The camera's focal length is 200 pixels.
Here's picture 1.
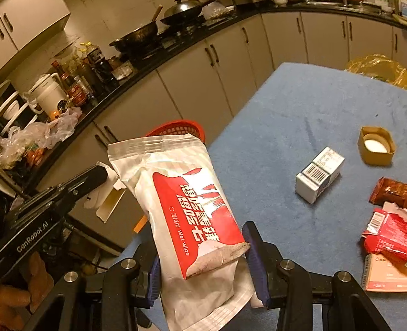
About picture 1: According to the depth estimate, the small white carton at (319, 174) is 22.9 cm from the camera.
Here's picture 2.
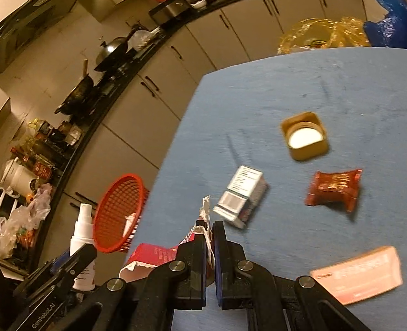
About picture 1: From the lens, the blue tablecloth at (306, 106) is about 37.1 cm away.
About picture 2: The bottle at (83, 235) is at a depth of 16.8 cm.
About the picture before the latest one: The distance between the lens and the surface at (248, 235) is 10.1 cm.
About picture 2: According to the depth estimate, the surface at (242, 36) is 133.4 cm from the camera.
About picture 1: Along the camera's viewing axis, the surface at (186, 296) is 8.0 cm out.
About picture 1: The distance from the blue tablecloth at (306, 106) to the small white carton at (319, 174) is 21.0 cm.
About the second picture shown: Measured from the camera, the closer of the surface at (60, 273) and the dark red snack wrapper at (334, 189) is the surface at (60, 273).
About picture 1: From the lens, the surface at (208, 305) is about 8.2 cm away.
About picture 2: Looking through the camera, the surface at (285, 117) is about 32.7 cm away.
